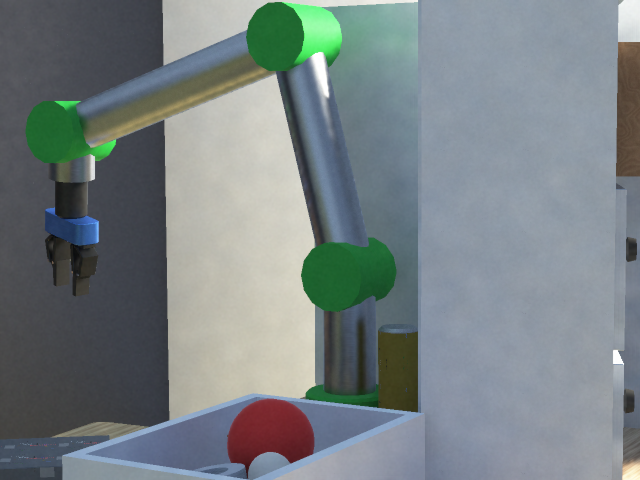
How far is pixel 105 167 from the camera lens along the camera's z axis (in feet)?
16.242

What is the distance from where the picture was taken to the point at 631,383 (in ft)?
5.875

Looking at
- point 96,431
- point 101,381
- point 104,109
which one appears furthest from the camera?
point 101,381

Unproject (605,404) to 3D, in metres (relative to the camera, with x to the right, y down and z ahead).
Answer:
(0.275, 0.159, 1.325)

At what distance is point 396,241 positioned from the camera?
6.422 ft

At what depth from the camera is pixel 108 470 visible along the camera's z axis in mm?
1158

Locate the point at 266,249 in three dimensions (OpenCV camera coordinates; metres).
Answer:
(-0.191, 0.034, 4.908)

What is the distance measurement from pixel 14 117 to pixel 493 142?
3522 millimetres

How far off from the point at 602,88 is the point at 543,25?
0.082 metres

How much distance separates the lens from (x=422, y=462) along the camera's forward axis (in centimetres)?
133.9

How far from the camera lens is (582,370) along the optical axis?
1.325m

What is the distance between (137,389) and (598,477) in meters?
3.935

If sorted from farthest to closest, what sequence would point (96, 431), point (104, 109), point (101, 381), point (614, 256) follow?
point (101, 381) → point (104, 109) → point (96, 431) → point (614, 256)

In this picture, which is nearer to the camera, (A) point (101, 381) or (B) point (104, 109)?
(B) point (104, 109)

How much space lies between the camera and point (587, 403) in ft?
4.355

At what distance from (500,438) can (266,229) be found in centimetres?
358.5

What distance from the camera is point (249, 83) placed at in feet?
6.252

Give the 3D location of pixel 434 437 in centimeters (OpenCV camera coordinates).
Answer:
(11.2, 19.4, 135.0)

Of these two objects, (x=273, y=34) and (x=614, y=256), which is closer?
(x=614, y=256)

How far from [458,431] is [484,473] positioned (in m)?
0.048

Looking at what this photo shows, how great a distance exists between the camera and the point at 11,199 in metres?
4.624

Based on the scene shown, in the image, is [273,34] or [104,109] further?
[104,109]

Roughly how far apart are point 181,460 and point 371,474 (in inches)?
7.47
